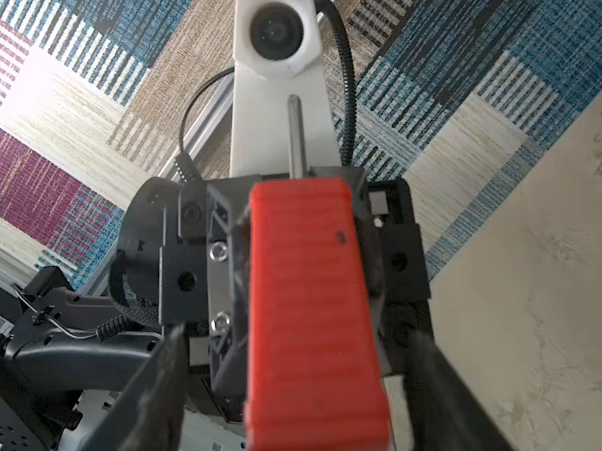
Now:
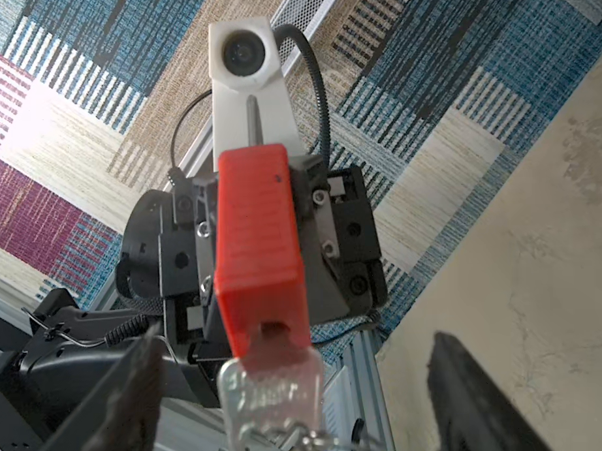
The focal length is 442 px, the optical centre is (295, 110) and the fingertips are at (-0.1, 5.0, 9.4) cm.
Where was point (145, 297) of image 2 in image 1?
[141, 299]
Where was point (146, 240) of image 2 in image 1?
[145, 238]
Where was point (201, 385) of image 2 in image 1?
[202, 398]
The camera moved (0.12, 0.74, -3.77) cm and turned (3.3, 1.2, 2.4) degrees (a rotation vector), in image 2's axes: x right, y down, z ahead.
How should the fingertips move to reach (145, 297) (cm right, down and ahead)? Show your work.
In image 1: (141, 299)
Lens distortion: small
With the camera's turn undone = (141, 299) rotated by (-3.3, -1.2, -2.4) degrees = (135, 338)
Shift in y = 338 - 297 = 41 px
Pixels from centre = 338 - 110 = 228 px
Depth = (focal length * move down - pixels from centre * move ahead) / shift = (442 * 0.74 - 228 * (-3.77)) / 41 = (327.08 - (-859.56)) / 41 = 1186.64 / 41 = 28.9 cm
Right of the camera: about -9.9 cm
Down from the camera: about 11.5 cm
Offset = (right, down, depth) - fingertips = (-9.9, 11.5, 28.9) - (-0.1, 5.0, 9.4) = (-9.8, 6.5, 19.5) cm
If I closed now, would that point be between the fingertips? no
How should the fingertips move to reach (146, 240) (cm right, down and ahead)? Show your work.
In image 1: (145, 238)
Lens distortion: small
With the camera's turn undone = (145, 238) rotated by (-3.3, -1.2, -2.4) degrees = (138, 274)
Shift in y = 274 - 240 = 34 px
Pixels from centre = 274 - 110 = 164 px
Depth = (focal length * move down - pixels from centre * move ahead) / shift = (442 * 0.74 - 164 * (-3.77)) / 34 = (327.08 - (-618.28)) / 34 = 945.36 / 34 = 27.8 cm
Right of the camera: about -9.4 cm
Down from the camera: about 7.7 cm
Offset = (right, down, depth) - fingertips = (-9.4, 7.7, 27.8) - (-0.1, 5.0, 9.4) = (-9.3, 2.7, 18.4) cm
If I closed now, would that point be between the fingertips? no
